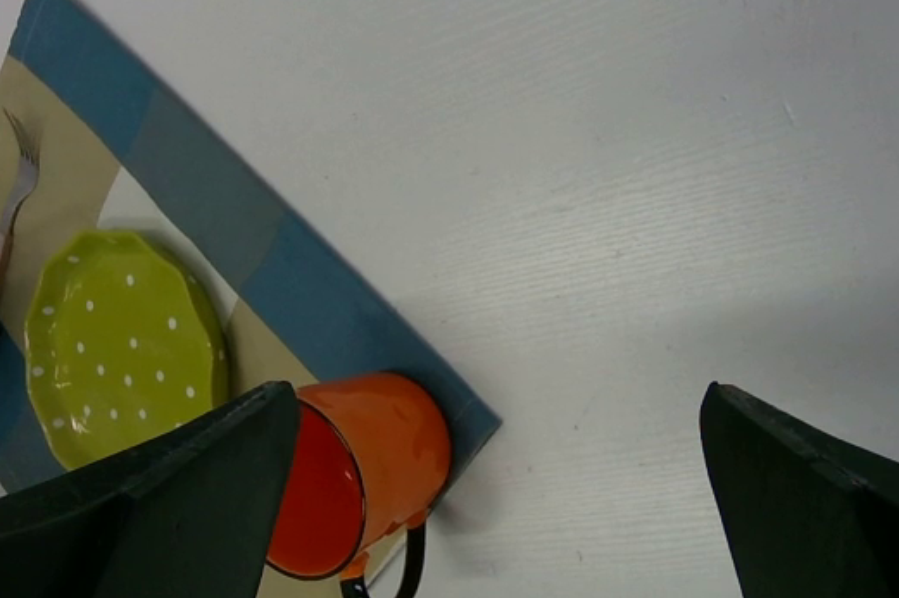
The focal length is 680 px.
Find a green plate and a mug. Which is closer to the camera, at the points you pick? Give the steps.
Green plate: at (126, 362), depth: about 47.3 cm
Mug: at (371, 457), depth: about 30.7 cm
Compare the depths: 30.7 < 47.3
Closer to the camera: mug
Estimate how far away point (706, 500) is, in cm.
31.9
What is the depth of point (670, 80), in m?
0.310
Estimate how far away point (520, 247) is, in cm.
34.9
